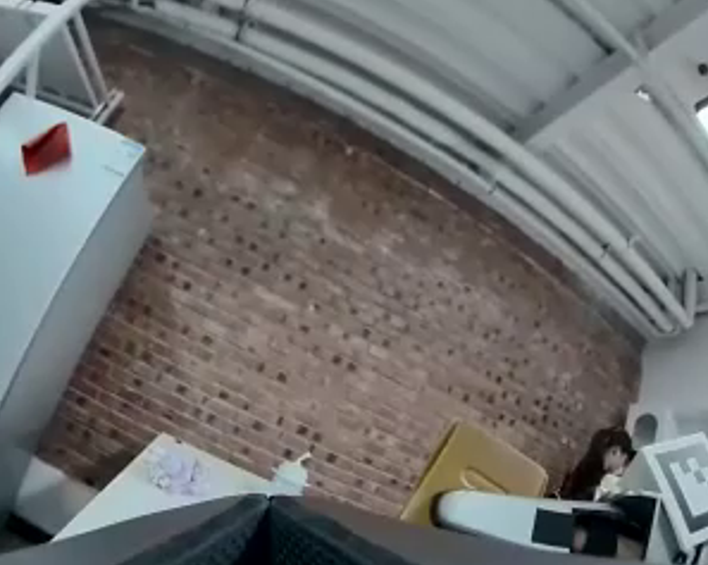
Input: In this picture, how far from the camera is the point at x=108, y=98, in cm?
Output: 137.3 cm
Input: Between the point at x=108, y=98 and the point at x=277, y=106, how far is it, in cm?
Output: 86.7 cm
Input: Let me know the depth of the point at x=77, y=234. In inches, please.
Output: 30.7 in
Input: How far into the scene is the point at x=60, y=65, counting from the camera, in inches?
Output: 42.5 in
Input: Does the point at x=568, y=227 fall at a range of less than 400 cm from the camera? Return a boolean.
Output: true
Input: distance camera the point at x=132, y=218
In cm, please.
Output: 107.9 cm
